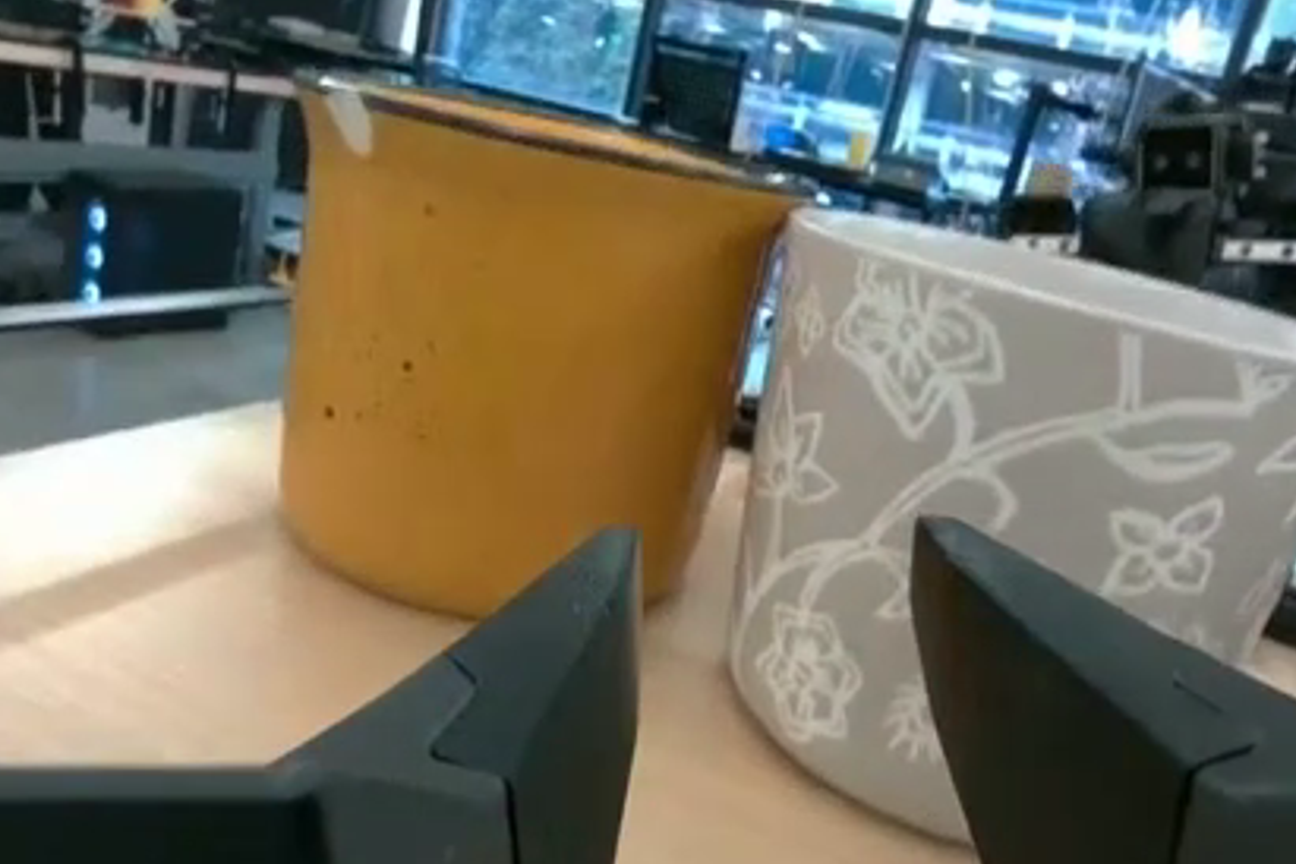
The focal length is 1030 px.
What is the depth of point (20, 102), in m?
3.098
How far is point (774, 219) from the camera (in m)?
0.203
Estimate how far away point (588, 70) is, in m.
4.911
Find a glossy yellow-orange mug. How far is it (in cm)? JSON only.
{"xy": [531, 266], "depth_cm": 18.4}
